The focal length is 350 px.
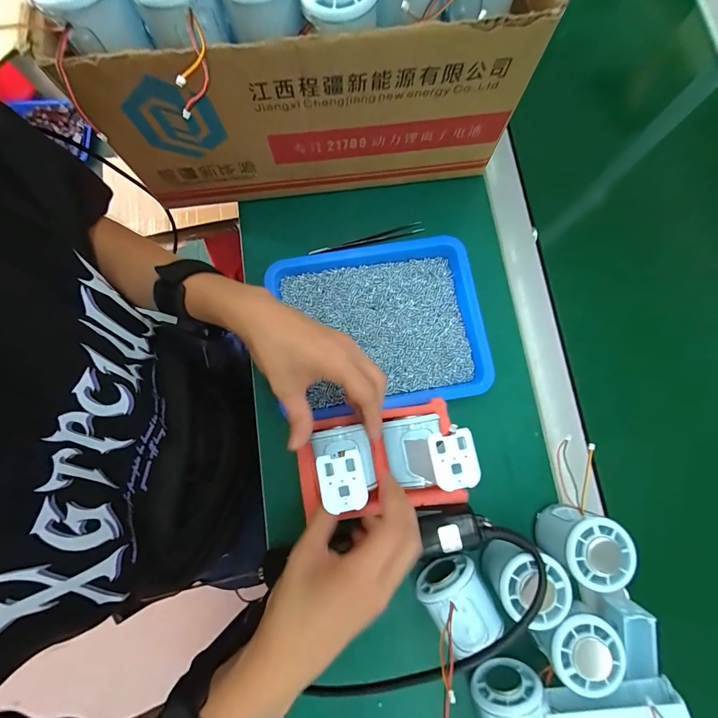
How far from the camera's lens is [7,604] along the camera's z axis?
184mm

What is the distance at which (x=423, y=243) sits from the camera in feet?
1.21

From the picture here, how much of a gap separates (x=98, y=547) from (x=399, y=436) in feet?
0.78

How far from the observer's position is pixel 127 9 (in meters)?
0.26

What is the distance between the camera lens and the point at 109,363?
27.8 centimetres

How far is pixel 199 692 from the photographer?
8.49 inches

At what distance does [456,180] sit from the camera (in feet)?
1.36

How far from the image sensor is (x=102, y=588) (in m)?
0.25

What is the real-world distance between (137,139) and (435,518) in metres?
0.42

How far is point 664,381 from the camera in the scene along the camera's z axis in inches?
27.81

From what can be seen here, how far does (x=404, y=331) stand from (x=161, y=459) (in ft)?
0.91

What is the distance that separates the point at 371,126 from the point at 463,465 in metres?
0.30

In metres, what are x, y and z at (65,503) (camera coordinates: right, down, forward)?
(-0.195, 0.096, 0.230)

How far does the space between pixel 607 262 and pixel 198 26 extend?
3.323 feet

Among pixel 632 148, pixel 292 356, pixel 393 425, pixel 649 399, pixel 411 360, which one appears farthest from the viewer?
pixel 649 399

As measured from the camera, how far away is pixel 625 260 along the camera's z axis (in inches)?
34.67

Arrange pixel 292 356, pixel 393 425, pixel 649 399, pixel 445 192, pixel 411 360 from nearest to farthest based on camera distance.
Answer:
pixel 292 356, pixel 393 425, pixel 411 360, pixel 445 192, pixel 649 399

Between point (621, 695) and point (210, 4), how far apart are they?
59.8cm

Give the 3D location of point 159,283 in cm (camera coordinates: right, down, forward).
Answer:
(-17.1, -6.4, 29.6)

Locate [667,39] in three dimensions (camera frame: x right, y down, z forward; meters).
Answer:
(0.689, -0.713, 0.771)

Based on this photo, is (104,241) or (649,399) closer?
(104,241)

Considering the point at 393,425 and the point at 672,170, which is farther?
the point at 672,170
